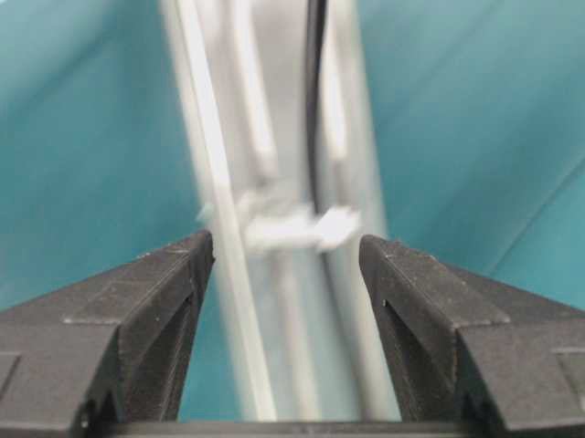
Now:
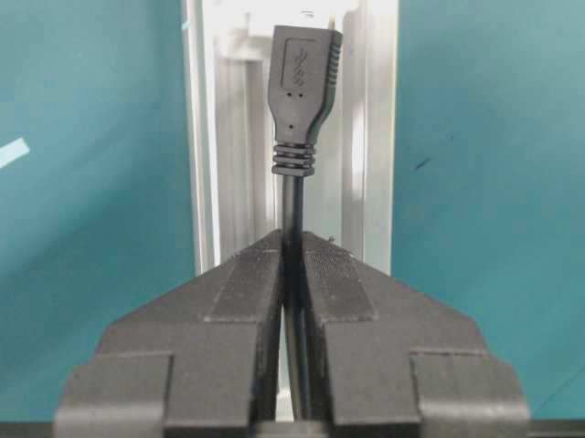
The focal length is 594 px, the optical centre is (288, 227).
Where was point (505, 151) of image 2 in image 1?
out of view
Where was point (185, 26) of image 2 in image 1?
out of view
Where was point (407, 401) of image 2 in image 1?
on the gripper
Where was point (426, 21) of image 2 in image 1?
out of view
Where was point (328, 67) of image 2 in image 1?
out of view
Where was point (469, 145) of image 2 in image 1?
out of view
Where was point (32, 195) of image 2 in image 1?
[15, 45]
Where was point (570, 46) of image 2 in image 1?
out of view
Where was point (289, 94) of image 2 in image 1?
out of view
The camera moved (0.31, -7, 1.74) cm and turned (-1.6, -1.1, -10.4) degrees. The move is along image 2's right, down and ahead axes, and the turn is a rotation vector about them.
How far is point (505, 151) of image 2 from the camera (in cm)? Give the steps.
In image 1: out of view, so can't triangulate
Estimated depth: about 23.8 cm
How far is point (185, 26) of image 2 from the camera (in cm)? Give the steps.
In image 1: out of view, so can't triangulate
Estimated depth: about 17.9 cm
